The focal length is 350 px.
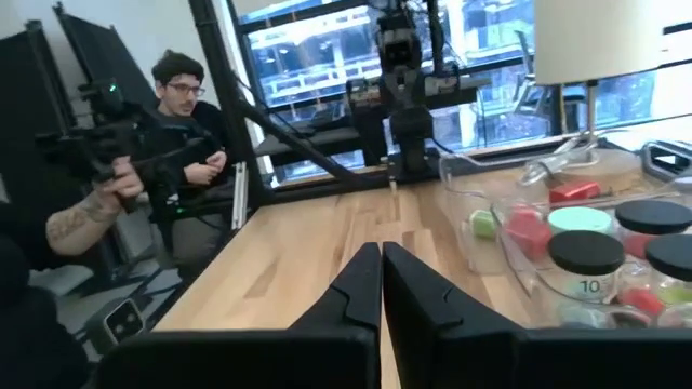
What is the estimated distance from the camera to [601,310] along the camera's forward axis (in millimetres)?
232

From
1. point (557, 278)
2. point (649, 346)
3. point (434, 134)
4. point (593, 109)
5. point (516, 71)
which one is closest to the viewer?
point (649, 346)

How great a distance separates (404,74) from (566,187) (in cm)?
29.2

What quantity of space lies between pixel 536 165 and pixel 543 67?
15.4 cm

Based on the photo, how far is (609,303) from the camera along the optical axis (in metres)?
0.23

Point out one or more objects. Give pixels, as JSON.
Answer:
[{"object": "person", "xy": [177, 108]}]

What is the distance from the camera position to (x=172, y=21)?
2.19 meters

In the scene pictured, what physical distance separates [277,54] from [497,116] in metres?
2.00

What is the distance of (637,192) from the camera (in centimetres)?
50.8

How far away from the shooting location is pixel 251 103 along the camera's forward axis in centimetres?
76.0

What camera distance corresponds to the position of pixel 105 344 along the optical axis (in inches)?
14.82

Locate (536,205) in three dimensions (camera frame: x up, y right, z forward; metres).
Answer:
(-0.017, 0.281, 0.532)

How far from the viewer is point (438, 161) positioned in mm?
755

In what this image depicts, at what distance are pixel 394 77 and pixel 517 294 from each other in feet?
1.22

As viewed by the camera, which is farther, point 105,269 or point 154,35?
point 105,269

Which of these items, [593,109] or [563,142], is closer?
[593,109]

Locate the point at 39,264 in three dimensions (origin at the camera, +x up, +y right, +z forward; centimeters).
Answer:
(-11.4, -51.2, 56.5)

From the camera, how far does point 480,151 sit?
836 mm
